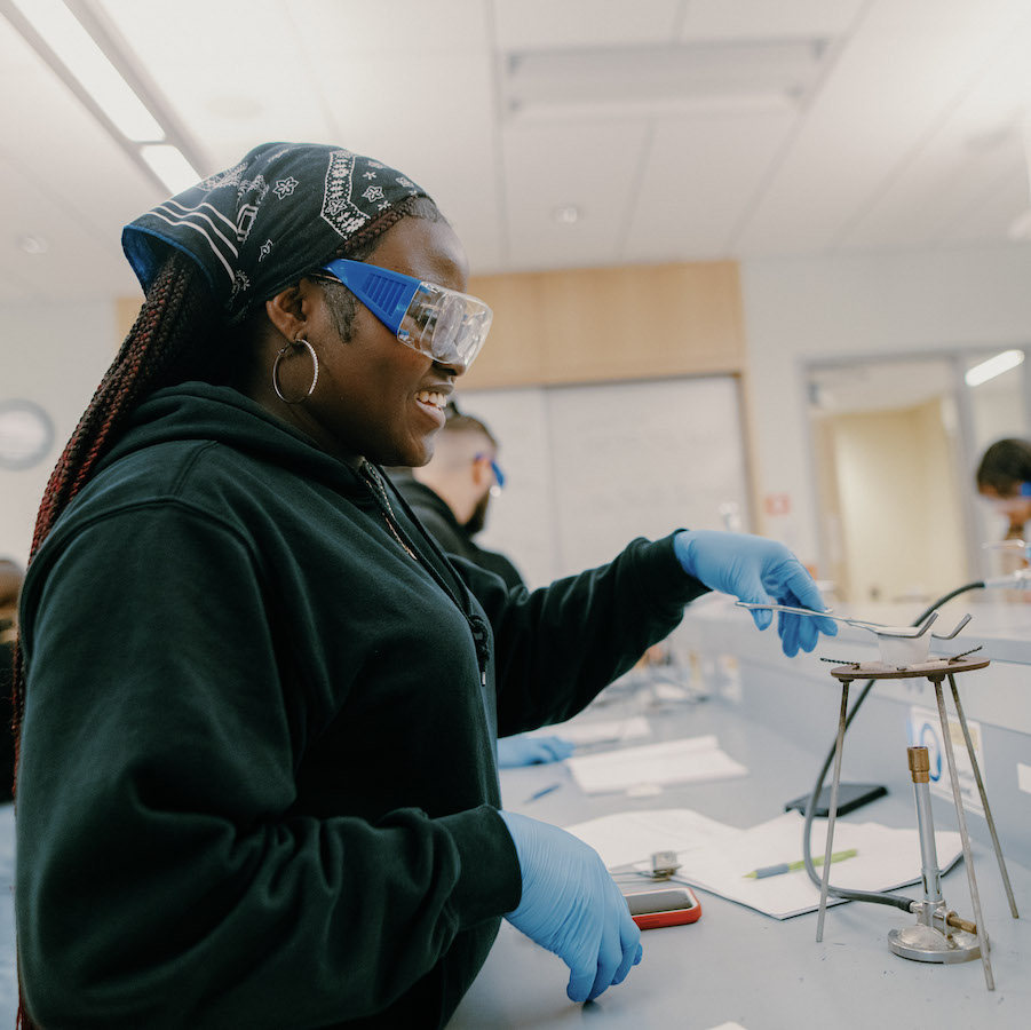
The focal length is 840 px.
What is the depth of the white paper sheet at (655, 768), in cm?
170.6
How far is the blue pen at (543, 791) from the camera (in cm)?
159.6
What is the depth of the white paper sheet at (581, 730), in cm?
218.0
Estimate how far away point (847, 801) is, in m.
1.286
